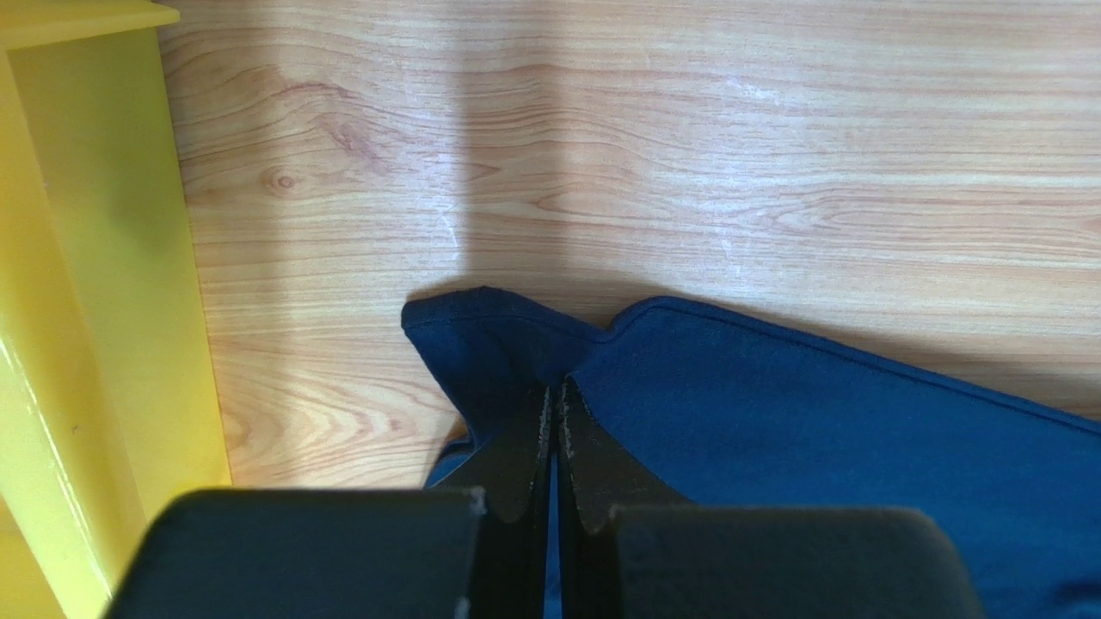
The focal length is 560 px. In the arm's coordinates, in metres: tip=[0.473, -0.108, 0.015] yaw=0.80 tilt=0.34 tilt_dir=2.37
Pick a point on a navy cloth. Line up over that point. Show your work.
Navy cloth: at (770, 418)
Going straight down, the gripper lands at: (555, 378)
Error right in the image ≈ 0.059 m
Error up in the image ≈ -0.011 m
Image right, in the arm's axes = (cos(yaw), sin(yaw)) = (cos(0.80), sin(0.80)) = (0.697, 0.717)
Image up, in the arm's axes = (-sin(yaw), cos(yaw)) = (-0.717, 0.697)
Move = error right · image right + error up · image up = 0.059 · (0.697, 0.717) + (-0.011) · (-0.717, 0.697) = (0.049, 0.035) m
Goal = tip + move = (0.473, -0.108) + (0.049, 0.035) = (0.522, -0.073) m
Distance to move = √(0.049² + 0.035²) = 0.060 m
Lined up already (within 0.02 m)? 0.060 ≥ 0.02, so no
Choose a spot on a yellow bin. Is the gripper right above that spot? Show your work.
Yellow bin: at (113, 444)
Going straight down, the gripper lands at: (555, 378)
Error right in the image ≈ -0.072 m
Error up in the image ≈ 0.028 m (measured parallel to the ground, though from here the point appears below the landing spot)
Image right, in the arm's axes = (cos(yaw), sin(yaw)) = (cos(0.80), sin(0.80)) = (0.697, 0.717)
Image up, in the arm's axes = (-sin(yaw), cos(yaw)) = (-0.717, 0.697)
Move = error right · image right + error up · image up = -0.072 · (0.697, 0.717) + 0.028 · (-0.717, 0.697) = (-0.070, -0.032) m
Goal = tip + move = (0.473, -0.108) + (-0.070, -0.032) = (0.403, -0.140) m
Distance to move = √((-0.070)² + (-0.032)²) = 0.077 m
Lined up (within 0.02 m)? 0.077 ≥ 0.02, so no
